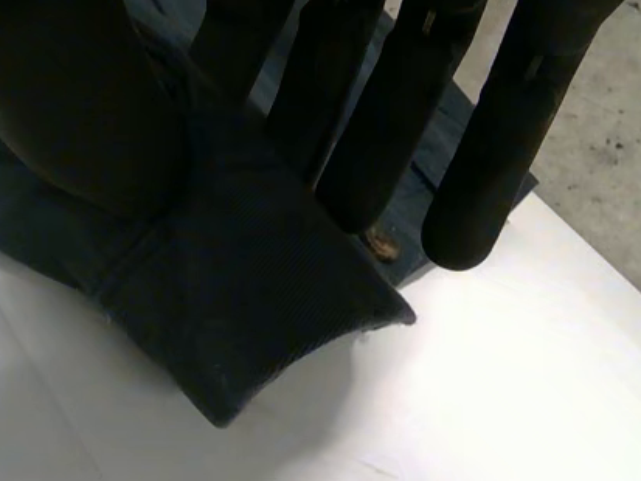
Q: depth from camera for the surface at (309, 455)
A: 0.154 m
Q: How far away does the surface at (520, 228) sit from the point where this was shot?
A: 0.443 m
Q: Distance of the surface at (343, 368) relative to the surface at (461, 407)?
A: 0.049 m
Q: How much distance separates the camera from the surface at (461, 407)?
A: 0.209 m
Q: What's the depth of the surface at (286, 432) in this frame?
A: 0.156 m
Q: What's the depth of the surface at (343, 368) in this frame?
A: 0.188 m
